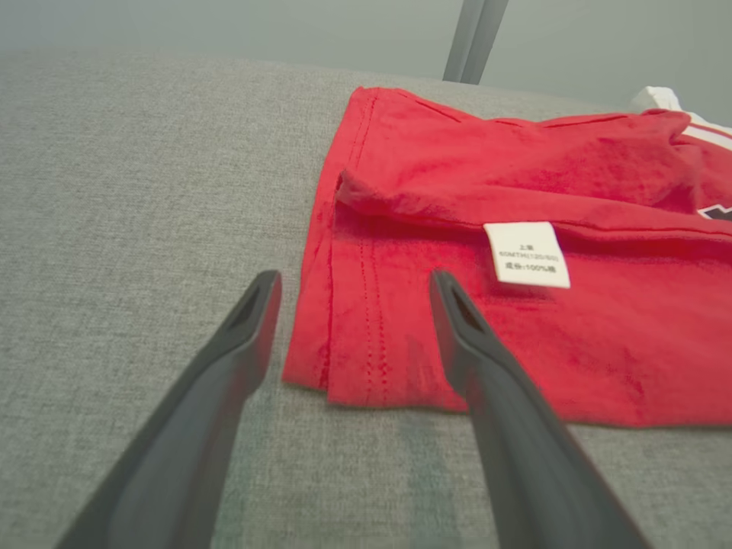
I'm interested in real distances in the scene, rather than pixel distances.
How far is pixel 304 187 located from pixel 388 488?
128mm

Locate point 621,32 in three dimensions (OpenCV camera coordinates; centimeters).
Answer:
(39.7, -37.6, 57.1)

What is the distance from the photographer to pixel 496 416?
7.3 centimetres

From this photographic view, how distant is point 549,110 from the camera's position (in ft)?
0.93

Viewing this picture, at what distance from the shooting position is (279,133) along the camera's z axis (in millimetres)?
205

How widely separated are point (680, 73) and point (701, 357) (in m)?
0.74

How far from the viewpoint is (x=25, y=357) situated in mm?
107

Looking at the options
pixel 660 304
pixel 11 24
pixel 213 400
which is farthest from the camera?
pixel 11 24

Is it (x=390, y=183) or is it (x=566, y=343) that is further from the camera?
(x=390, y=183)

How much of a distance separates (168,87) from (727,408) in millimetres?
315

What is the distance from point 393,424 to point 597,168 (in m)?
0.16

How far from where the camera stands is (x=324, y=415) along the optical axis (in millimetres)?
114

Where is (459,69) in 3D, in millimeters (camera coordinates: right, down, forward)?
(156, -343, 617)

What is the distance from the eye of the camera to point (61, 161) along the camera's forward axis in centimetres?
16.5

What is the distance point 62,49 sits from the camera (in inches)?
9.62

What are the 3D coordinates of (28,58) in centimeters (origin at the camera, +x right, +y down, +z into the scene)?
(-23.4, -15.0, 23.0)

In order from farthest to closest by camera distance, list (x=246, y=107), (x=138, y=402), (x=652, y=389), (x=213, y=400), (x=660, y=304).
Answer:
1. (x=246, y=107)
2. (x=660, y=304)
3. (x=652, y=389)
4. (x=138, y=402)
5. (x=213, y=400)

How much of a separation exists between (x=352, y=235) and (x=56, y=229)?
0.12m

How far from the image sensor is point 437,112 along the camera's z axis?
0.23m

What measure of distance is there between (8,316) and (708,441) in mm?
240

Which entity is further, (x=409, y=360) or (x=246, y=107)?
(x=246, y=107)

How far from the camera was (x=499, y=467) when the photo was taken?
2.74 inches
